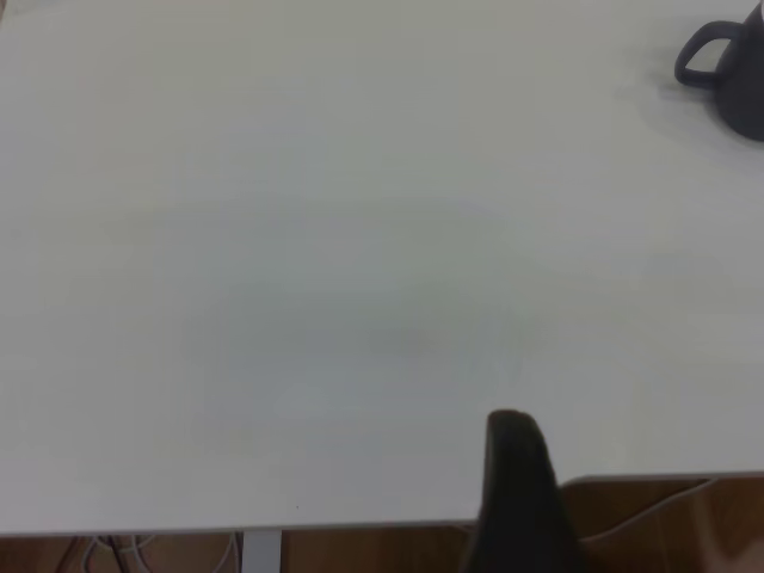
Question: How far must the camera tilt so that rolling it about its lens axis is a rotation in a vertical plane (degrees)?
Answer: 63 degrees

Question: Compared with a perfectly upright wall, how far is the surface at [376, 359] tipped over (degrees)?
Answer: 90 degrees

